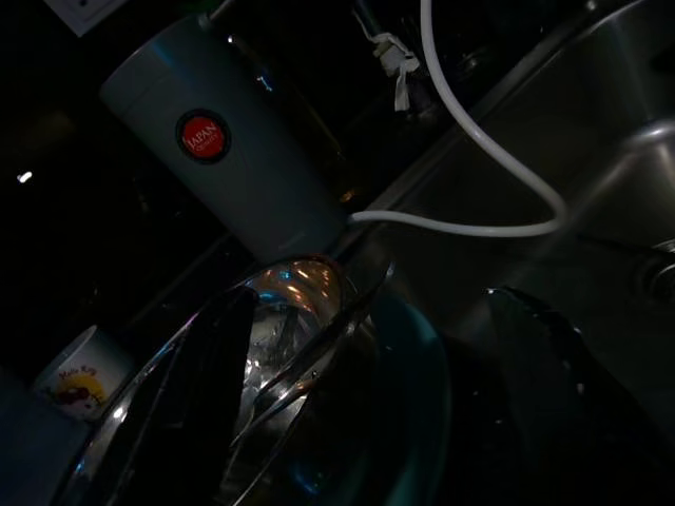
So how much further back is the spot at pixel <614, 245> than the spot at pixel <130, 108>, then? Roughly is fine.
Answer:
roughly 15 cm
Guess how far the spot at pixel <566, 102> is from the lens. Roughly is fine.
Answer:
roughly 56 cm
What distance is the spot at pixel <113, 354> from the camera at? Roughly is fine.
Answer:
roughly 47 cm
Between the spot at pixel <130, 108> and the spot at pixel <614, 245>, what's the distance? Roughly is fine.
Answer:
roughly 55 cm
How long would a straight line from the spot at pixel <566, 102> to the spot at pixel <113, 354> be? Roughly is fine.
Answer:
roughly 63 cm
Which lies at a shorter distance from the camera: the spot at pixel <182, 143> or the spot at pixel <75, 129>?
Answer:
the spot at pixel <182, 143>
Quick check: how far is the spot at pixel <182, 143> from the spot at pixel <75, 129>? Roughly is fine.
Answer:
roughly 19 cm
